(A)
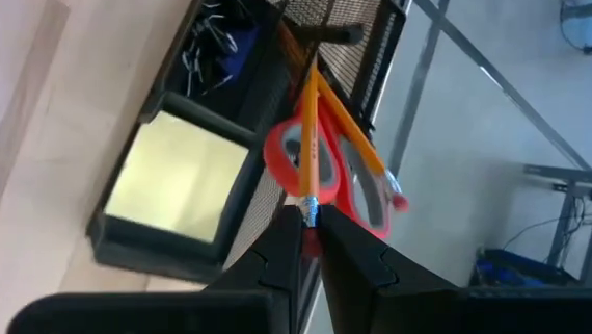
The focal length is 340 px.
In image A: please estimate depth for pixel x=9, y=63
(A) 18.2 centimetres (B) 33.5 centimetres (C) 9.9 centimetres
A
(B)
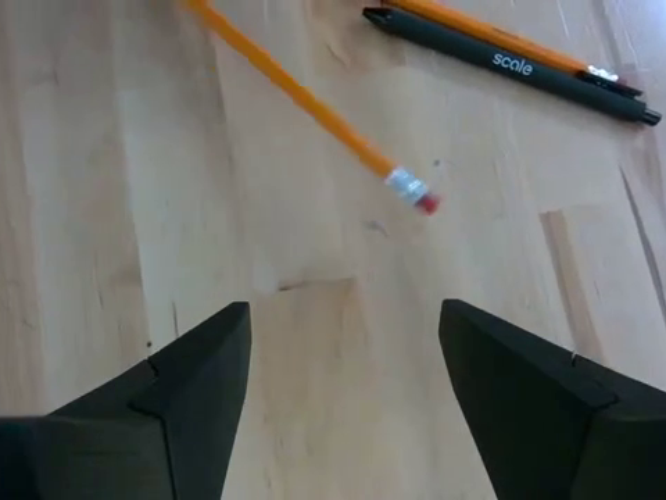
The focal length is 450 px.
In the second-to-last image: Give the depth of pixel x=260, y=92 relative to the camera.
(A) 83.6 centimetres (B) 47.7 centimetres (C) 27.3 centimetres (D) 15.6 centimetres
C
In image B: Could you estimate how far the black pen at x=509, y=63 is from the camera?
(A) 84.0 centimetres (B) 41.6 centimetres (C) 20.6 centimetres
C
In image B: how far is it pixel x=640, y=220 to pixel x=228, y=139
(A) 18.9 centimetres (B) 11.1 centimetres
A
